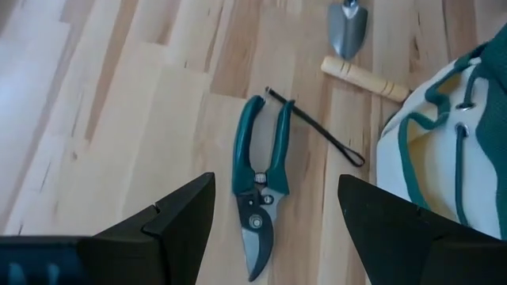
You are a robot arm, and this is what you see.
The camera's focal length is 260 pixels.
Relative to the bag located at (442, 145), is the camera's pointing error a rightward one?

no

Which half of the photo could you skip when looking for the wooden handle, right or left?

left

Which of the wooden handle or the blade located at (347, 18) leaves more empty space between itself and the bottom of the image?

the blade

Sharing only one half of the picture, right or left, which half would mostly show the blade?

right

